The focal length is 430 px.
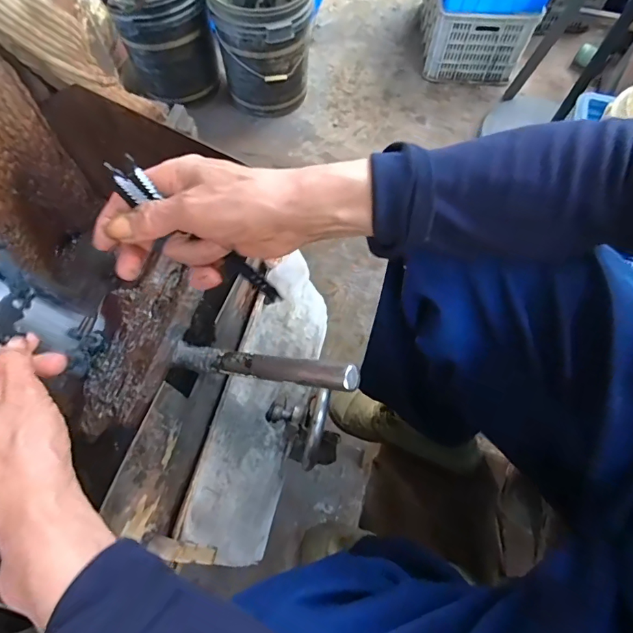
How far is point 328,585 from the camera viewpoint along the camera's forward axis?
0.975 ft

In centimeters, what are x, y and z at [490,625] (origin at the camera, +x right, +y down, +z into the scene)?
(11.2, 19.8, 29.5)

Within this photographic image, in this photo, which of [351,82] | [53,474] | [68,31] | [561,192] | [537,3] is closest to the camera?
[53,474]

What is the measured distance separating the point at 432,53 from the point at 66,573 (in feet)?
6.500

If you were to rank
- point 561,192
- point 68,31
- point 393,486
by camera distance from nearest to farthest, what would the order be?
1. point 561,192
2. point 68,31
3. point 393,486

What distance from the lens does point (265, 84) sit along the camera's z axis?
1.510m

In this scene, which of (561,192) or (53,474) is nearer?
(53,474)

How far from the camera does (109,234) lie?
27.8 centimetres

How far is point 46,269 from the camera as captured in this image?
0.522 m

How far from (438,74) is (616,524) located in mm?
1838

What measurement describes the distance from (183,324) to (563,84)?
6.828 ft

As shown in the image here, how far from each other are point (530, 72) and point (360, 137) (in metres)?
0.846

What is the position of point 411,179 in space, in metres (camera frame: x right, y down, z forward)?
(0.060, -0.089, 0.269)

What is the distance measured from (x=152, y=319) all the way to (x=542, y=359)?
1.099ft

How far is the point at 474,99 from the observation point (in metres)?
1.690

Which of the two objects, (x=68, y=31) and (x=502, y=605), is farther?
(x=68, y=31)

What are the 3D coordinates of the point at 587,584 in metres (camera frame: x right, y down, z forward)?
(0.189, 0.186, 0.320)

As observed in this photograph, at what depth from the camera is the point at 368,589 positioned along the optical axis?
12.07 inches

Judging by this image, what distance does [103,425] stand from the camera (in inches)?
13.90

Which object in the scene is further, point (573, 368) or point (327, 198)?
point (573, 368)

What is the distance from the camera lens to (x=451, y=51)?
163.0 centimetres

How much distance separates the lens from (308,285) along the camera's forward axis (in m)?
0.597

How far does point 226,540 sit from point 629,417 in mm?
411
